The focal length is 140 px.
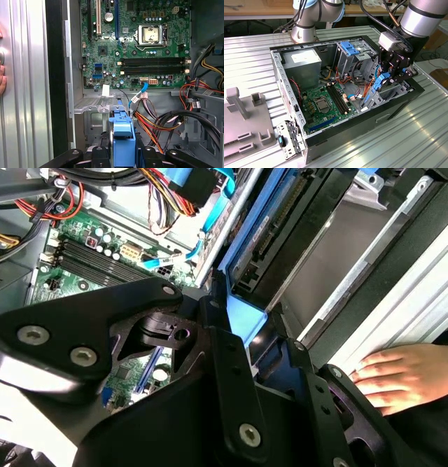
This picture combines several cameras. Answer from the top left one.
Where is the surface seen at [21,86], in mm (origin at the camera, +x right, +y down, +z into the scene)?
(-228, 1, 347)

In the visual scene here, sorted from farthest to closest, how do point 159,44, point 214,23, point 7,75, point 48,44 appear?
point 7,75 > point 159,44 > point 214,23 > point 48,44

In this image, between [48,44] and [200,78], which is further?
[200,78]

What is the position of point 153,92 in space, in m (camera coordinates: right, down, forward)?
(0.098, 0.015, 0.330)

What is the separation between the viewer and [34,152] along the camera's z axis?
35.6 centimetres

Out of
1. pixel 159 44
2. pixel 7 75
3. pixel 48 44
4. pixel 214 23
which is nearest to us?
pixel 48 44

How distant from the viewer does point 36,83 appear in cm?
34.6

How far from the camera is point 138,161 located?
0.12m

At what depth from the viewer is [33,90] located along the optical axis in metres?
0.35

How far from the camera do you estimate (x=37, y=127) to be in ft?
1.15

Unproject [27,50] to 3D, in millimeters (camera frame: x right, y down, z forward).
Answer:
(-209, -88, 341)

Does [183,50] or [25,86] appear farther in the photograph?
[25,86]

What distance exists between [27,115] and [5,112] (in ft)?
0.19

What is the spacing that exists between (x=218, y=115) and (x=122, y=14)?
0.28 m

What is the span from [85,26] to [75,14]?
0.112ft

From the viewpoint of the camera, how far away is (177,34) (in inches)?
12.26

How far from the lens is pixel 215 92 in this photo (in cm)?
27.5

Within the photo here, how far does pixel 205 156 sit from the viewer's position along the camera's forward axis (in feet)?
0.88

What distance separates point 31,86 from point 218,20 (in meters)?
0.42

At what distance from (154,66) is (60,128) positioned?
0.776 ft

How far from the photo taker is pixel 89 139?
1.130 ft

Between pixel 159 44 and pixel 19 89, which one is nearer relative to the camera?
pixel 159 44

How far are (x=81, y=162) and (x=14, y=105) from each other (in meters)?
0.34
